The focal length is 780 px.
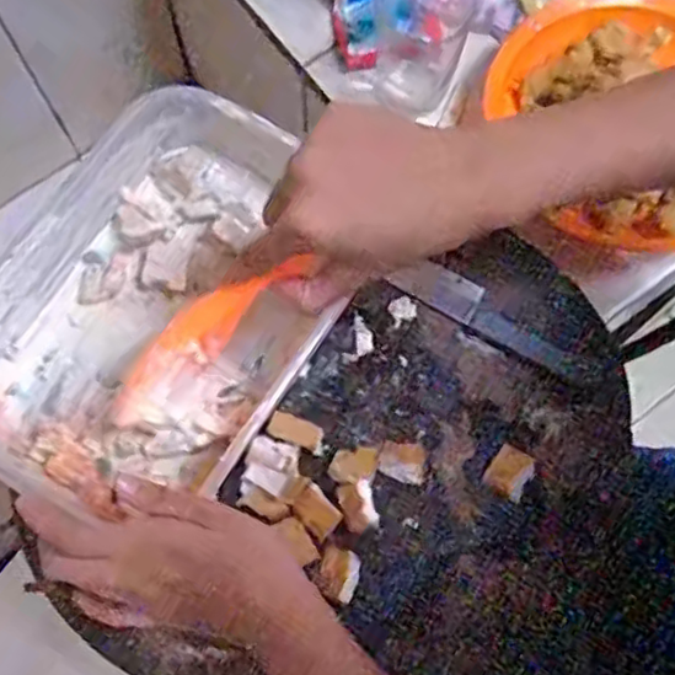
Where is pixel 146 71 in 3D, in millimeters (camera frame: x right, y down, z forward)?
(-200, -278, 830)

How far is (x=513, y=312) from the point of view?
0.493m

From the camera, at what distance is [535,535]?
43.6 centimetres

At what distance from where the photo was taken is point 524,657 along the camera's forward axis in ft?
1.320

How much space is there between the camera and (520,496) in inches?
17.67

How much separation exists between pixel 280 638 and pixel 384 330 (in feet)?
0.672

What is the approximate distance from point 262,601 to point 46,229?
0.246 meters

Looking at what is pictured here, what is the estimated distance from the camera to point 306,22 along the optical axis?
62.8 centimetres

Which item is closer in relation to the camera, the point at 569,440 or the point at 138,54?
the point at 569,440

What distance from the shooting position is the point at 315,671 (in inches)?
14.17

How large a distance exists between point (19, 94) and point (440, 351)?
549mm

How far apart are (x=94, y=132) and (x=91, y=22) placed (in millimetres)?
133

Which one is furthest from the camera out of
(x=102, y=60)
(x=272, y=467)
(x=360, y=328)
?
(x=102, y=60)

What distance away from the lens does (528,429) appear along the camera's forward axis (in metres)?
0.467

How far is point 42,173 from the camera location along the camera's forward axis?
871 mm

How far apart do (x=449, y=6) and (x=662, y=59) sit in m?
0.168

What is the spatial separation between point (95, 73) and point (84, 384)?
0.458 m

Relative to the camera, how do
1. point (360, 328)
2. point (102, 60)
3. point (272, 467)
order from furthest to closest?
point (102, 60)
point (360, 328)
point (272, 467)

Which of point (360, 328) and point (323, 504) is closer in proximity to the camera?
point (323, 504)

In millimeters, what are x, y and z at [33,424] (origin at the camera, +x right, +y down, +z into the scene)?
(-181, 53, 461)

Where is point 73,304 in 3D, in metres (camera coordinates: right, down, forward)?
(-0.167, -0.020, 0.491)

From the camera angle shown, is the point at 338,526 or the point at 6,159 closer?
the point at 338,526

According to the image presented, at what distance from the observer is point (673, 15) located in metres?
0.593
